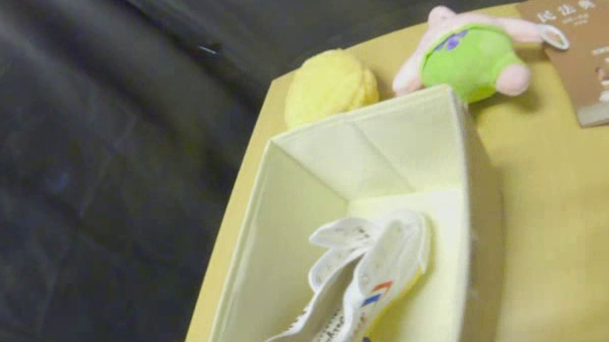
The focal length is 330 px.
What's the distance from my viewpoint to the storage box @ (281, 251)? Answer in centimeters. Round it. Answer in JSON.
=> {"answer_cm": 31}
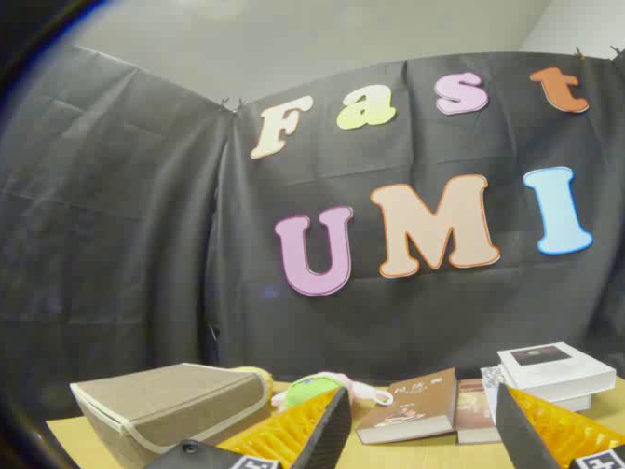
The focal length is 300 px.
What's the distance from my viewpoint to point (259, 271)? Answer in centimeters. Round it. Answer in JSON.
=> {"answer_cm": 119}
